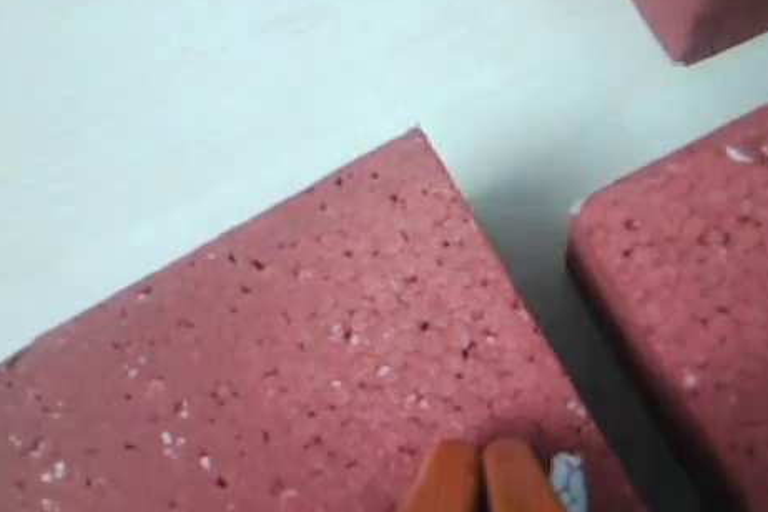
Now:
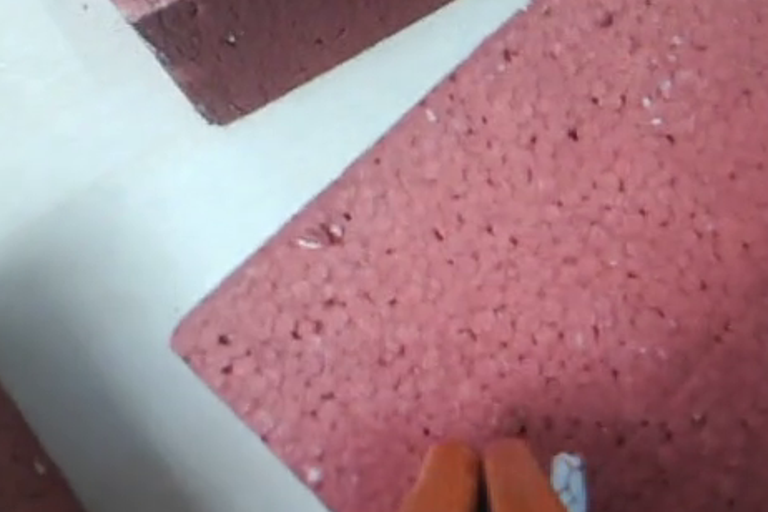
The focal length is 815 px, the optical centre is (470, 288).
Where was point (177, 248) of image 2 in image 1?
hidden
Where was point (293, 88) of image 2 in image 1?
[760, 34]
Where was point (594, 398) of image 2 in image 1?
out of view
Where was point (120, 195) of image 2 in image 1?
[583, 124]
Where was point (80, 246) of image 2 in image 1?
[543, 171]
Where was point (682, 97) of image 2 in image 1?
out of view
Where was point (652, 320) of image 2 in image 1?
out of view
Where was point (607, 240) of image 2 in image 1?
out of view
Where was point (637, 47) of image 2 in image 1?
out of view
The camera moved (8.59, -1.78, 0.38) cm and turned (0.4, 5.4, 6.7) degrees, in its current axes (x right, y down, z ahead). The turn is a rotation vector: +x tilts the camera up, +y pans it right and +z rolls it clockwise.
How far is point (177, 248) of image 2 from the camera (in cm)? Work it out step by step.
In image 1: hidden, so can't triangulate
Depth ≈ 19.1 cm
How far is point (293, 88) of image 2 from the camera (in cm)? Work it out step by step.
In image 1: (760, 34)
Lens distortion: small
Corrected for the turn = (760, 34) rotated by (-0.4, -5.4, -6.7) degrees = (646, 20)
Parallax in x = 646 - 293 = 353 px
Pixels from centre = 646 - 470 = 176 px
Depth = (focal length * move right - pixels from centre * move ahead) / parallax = (815 * 8.59 - 176 * 0.38) / 353 = (7000.85 - 66.88) / 353 = 6933.97 / 353 = 19.6 cm
